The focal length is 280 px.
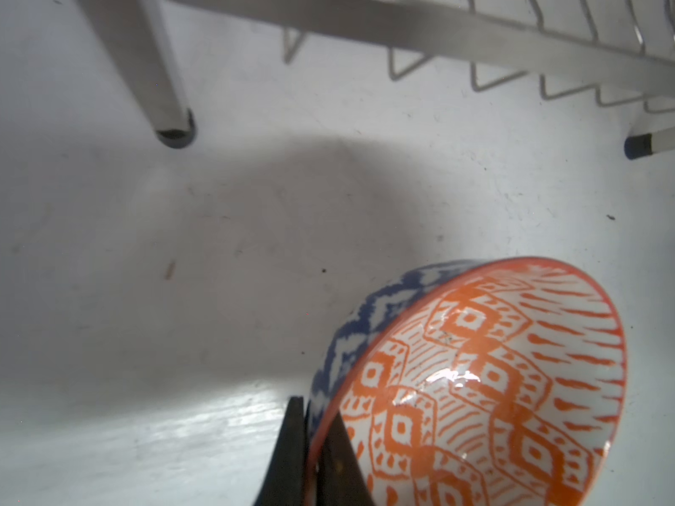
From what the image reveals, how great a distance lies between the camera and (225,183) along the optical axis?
4.64 inches

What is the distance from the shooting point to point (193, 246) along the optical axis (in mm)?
114

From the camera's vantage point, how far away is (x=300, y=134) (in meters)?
0.130

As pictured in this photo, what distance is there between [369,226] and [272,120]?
0.066 meters

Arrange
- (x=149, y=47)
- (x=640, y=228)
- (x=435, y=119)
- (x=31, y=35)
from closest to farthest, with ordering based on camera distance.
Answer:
(x=149, y=47) < (x=31, y=35) < (x=435, y=119) < (x=640, y=228)

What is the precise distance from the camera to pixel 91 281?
100 millimetres

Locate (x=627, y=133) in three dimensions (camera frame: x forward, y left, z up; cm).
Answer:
(22.9, -21.0, 8.2)

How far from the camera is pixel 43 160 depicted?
3.64 inches

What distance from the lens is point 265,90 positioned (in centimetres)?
12.2

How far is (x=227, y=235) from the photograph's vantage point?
0.119 m

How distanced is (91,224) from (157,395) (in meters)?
0.069

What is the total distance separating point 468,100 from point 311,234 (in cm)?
11.8

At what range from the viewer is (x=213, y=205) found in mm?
116

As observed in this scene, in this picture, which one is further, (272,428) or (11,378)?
(272,428)

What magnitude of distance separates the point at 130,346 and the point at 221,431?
0.171 ft

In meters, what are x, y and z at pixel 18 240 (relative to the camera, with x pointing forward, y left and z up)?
(0.091, 0.114, 0.004)

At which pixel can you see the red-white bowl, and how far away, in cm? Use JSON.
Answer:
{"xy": [477, 384], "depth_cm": 13.0}

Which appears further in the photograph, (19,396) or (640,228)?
(640,228)
